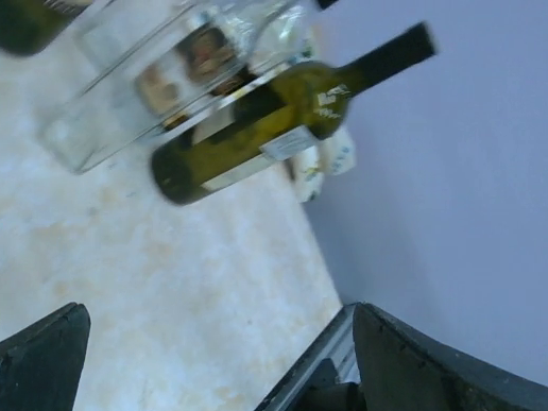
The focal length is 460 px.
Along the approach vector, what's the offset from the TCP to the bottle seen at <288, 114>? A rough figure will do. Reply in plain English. The gripper's remaining advance to be level with the bottle seen at <288, 114> is 28 cm.
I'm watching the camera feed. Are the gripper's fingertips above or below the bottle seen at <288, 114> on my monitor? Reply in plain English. The gripper's fingertips appear below the bottle seen at <288, 114> in the image.
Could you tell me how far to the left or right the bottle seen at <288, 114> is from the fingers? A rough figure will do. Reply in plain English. The side-to-side move that centers the gripper on the bottle seen at <288, 114> is 6 cm to the right.
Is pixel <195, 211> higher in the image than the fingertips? Yes.
